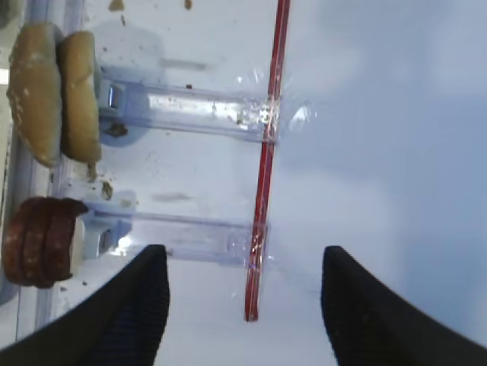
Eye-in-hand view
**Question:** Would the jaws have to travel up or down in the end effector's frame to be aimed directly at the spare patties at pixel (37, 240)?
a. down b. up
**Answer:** a

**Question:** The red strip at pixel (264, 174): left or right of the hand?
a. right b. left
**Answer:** a

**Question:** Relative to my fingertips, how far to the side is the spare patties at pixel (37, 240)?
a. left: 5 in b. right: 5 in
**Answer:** a

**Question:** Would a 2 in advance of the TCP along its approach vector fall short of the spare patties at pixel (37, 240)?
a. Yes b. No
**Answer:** a

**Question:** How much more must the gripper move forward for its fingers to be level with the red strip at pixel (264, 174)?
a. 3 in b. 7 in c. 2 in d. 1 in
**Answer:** b

